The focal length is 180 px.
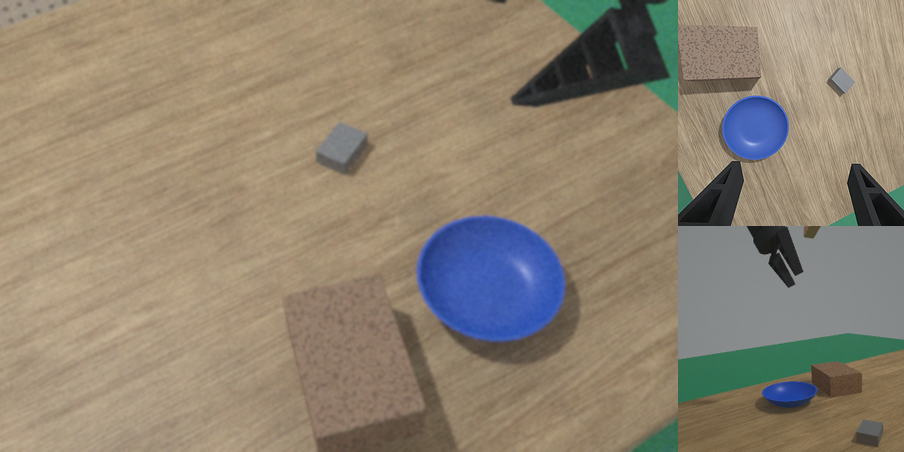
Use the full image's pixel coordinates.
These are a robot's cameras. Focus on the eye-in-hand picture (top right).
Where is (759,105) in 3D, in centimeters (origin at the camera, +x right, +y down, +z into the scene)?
(-6.0, -1.5, 34.1)

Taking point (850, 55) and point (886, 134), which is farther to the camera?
point (886, 134)

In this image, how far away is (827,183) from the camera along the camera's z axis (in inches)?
16.07

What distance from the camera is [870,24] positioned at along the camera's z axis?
1.261 feet

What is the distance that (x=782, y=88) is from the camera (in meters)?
0.357

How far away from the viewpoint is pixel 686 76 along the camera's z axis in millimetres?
271

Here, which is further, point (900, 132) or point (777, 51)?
point (900, 132)

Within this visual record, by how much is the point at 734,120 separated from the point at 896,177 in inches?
16.38

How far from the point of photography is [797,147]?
380 mm

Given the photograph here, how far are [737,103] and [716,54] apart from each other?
86 mm

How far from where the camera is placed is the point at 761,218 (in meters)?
0.381

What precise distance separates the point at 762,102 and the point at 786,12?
6.90 inches

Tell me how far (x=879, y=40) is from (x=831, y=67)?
0.128 m

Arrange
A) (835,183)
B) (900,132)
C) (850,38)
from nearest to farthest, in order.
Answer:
(850,38)
(835,183)
(900,132)

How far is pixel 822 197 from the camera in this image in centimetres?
41.0

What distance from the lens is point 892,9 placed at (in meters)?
0.393

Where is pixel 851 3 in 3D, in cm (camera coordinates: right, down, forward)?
(12.2, -22.2, 36.8)
